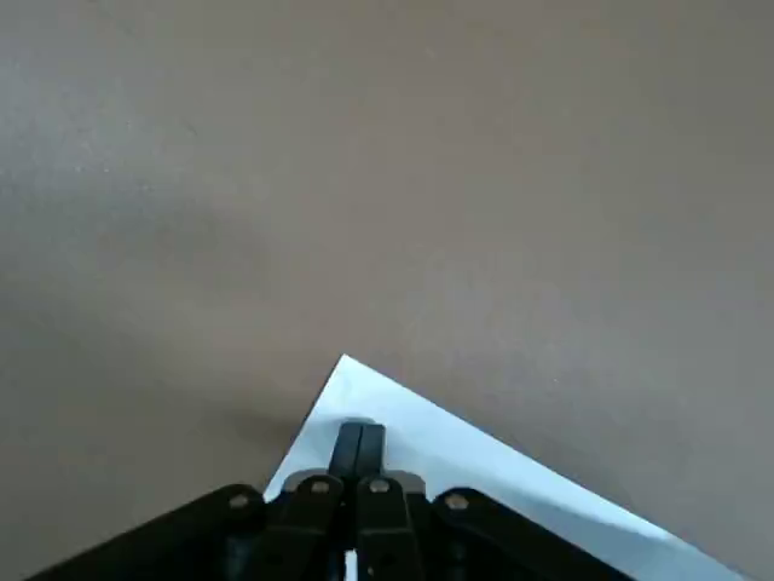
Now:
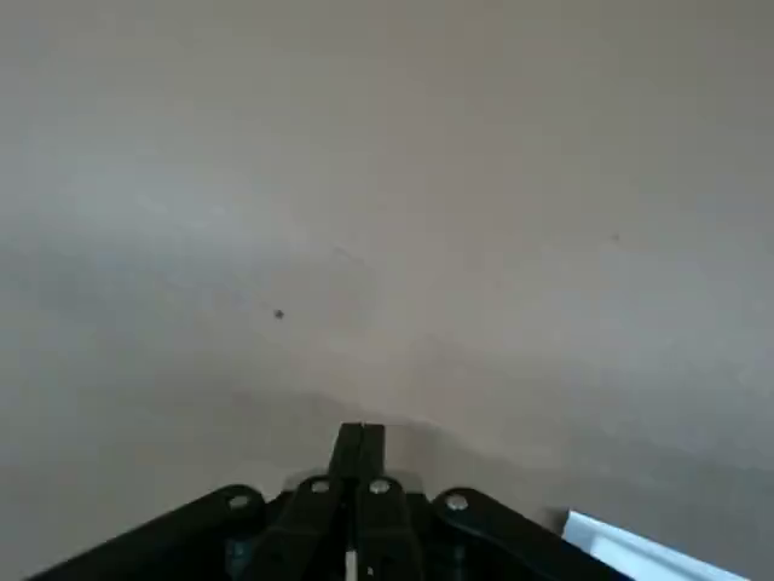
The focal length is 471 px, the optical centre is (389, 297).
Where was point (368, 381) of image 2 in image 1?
[88, 162]
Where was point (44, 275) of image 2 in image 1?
out of view
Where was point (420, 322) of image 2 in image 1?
[173, 98]
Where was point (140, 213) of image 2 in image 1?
out of view
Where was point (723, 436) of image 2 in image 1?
[507, 289]
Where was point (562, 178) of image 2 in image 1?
out of view
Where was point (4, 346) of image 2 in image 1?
out of view
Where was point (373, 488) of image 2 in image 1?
on the gripper
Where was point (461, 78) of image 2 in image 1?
out of view
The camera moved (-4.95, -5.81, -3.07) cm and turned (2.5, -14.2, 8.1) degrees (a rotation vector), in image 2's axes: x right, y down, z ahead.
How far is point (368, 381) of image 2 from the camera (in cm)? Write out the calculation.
Same point in image 1: (88, 162)
Lens distortion: small
Without the rotation = (88, 162) rotated by (-2.5, 14.2, -8.1) degrees = (222, 229)
Shift in y = 229 - 381 = -152 px
Pixels from centre = 229 - 297 = -68 px
Depth = (focal length × move down - pixels from centre × move ahead) / shift = (471 × (-5.81) - (-68) × (-3.07)) / (-152) = (-2736.51 - 208.76) / (-152) = -2945.27 / (-152) = 19.4 cm
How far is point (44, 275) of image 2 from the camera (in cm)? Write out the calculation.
Same point in image 1: out of view, so can't triangulate
Depth ≈ 20.5 cm
